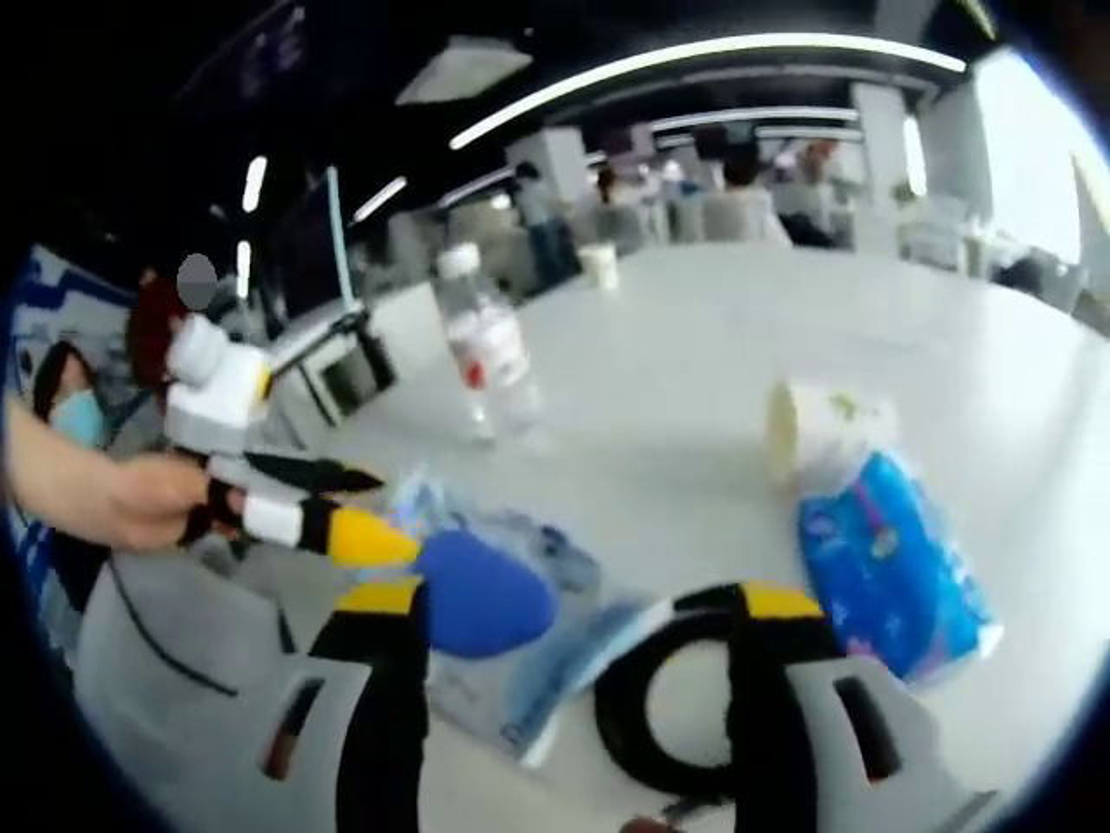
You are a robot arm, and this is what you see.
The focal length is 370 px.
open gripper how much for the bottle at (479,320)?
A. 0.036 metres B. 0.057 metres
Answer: B.
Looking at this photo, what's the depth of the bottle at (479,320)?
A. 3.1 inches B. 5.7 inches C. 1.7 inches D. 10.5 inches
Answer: D.
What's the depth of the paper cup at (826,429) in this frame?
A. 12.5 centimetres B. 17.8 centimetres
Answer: B.
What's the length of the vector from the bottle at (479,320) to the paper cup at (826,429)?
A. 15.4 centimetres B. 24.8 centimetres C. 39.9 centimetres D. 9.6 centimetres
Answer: B.
